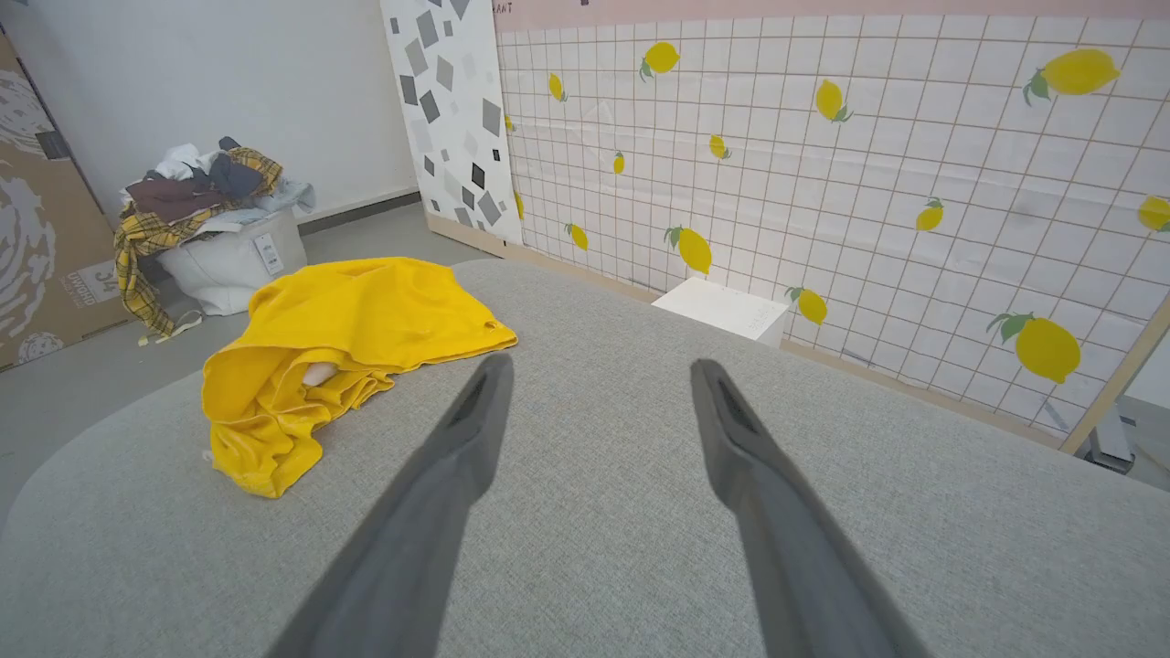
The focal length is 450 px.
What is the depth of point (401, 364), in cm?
36.9
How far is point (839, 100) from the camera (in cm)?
67.8
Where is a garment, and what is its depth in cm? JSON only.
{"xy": [379, 316], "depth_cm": 37.9}
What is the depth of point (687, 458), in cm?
28.2
